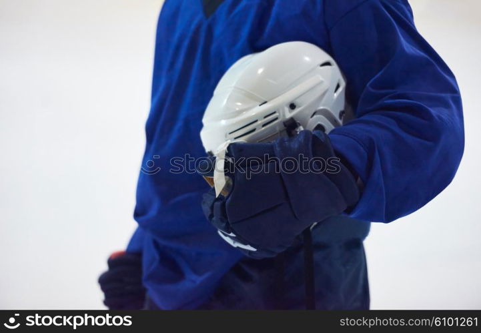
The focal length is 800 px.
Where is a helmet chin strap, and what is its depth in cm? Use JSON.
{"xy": [220, 168], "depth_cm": 139.8}
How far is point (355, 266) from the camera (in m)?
1.71
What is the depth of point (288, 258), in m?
1.69
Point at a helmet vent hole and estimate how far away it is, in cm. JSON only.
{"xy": [243, 127], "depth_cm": 152.3}
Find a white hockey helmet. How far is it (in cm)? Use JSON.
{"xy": [275, 96], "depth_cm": 153.6}
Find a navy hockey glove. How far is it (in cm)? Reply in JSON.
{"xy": [279, 192], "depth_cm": 136.5}
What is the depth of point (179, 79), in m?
1.83
